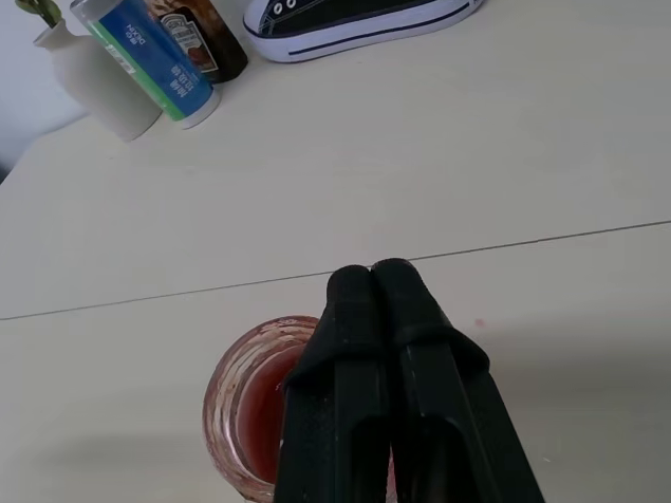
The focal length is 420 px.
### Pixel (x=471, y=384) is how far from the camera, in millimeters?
65 mm

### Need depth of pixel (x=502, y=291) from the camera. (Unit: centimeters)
19.8 cm

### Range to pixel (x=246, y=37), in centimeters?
49.5 cm

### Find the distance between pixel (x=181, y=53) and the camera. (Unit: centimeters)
42.6 cm

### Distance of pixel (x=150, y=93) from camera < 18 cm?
nope

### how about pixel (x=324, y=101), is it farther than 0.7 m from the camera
nope

